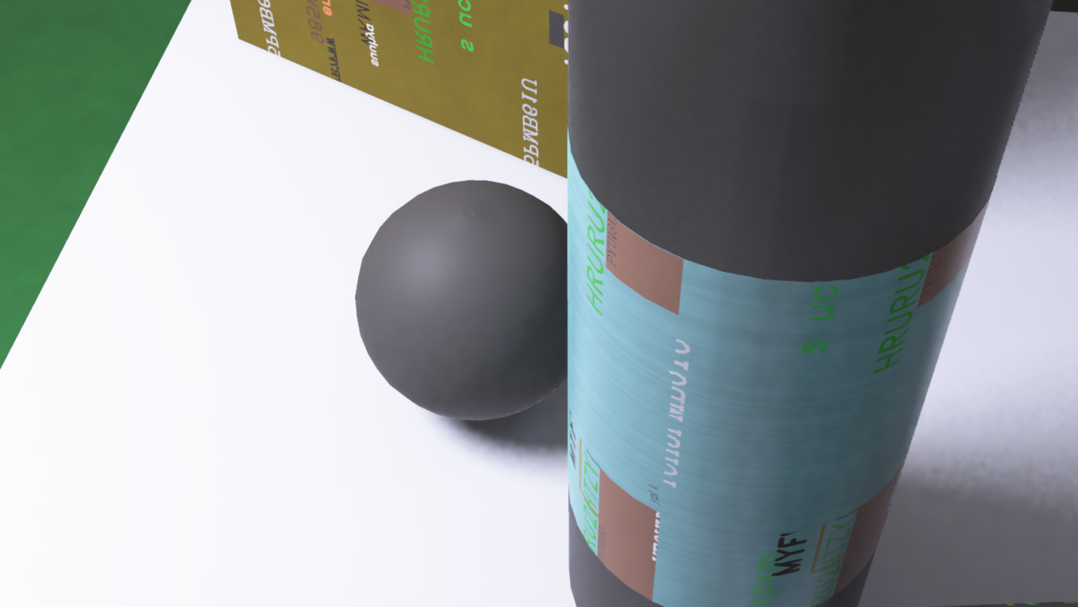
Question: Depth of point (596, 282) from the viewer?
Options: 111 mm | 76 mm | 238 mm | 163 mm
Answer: 238 mm

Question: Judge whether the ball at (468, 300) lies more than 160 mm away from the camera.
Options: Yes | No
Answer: Yes

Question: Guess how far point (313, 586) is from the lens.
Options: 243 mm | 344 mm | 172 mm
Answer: 344 mm

